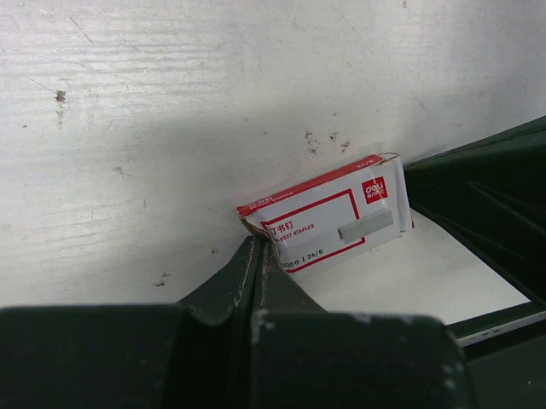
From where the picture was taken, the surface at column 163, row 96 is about 126 millimeters away.
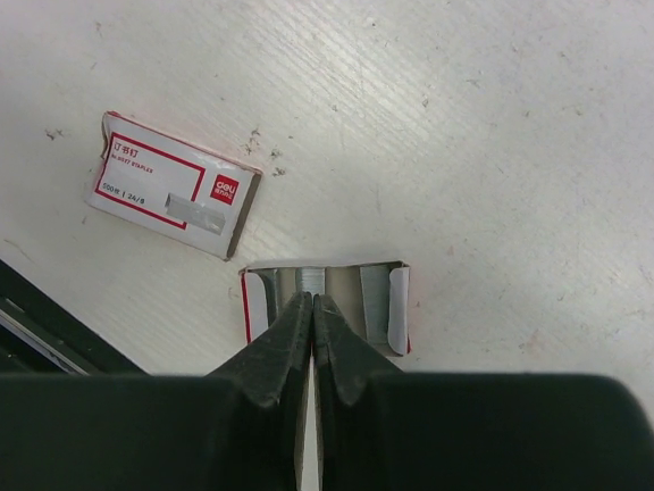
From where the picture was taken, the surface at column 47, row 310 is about 210 millimeters away.
